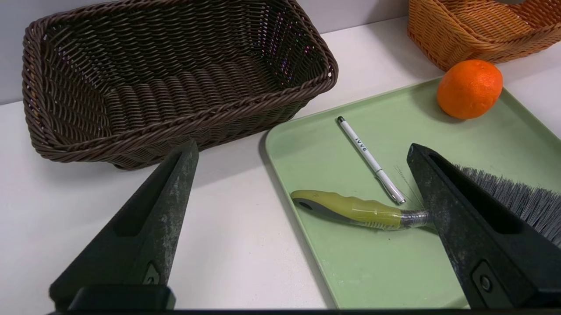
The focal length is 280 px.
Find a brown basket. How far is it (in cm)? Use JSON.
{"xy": [154, 73], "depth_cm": 39.5}
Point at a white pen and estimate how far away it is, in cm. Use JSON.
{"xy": [392, 190], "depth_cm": 33.2}
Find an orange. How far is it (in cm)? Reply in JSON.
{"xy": [470, 86], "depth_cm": 35.3}
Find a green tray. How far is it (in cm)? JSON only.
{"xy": [386, 268], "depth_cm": 29.4}
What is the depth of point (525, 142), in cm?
38.9
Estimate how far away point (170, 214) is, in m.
0.090
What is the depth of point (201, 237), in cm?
30.1
